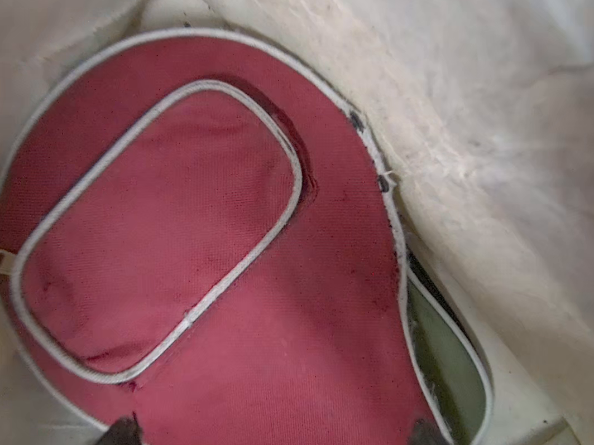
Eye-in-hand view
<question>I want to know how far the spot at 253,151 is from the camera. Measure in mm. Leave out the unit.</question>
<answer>188</answer>
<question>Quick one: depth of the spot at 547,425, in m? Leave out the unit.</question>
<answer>0.230</answer>
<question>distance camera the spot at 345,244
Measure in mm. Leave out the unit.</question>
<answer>198</answer>
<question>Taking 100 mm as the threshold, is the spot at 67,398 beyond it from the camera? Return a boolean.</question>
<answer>true</answer>
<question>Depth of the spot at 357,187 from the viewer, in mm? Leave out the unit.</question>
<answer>197</answer>
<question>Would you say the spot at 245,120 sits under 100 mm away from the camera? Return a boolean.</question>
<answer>false</answer>
